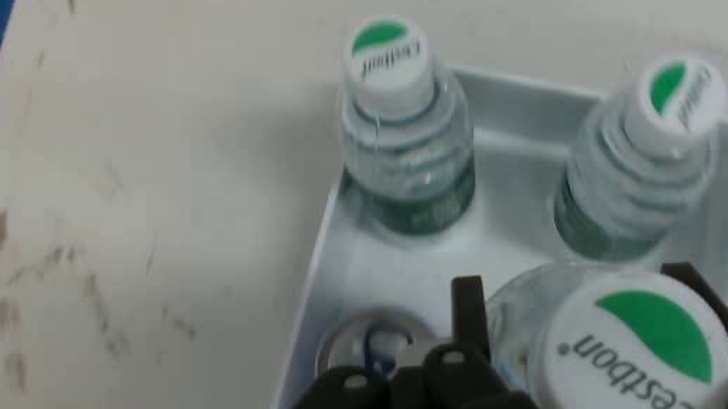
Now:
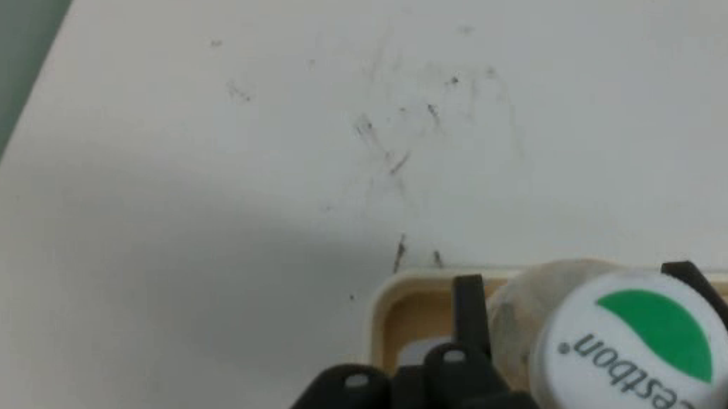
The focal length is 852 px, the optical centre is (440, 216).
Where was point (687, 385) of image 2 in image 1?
moved
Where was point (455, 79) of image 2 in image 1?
out of view
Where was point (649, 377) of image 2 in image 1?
moved
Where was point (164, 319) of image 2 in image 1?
out of view
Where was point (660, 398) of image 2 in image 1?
moved
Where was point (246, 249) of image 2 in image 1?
out of view
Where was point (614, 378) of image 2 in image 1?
moved
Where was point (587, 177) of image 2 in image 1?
out of view
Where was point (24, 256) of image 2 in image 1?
out of view
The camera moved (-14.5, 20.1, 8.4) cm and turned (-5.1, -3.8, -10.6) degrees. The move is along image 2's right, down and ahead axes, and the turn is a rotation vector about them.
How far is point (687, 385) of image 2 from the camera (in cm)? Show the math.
In image 1: it moved, so can't triangulate
Depth by eye ≈ 14.3 cm
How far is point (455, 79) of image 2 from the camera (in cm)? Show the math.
In image 1: out of view, so can't triangulate
Depth by eye ≈ 37.4 cm
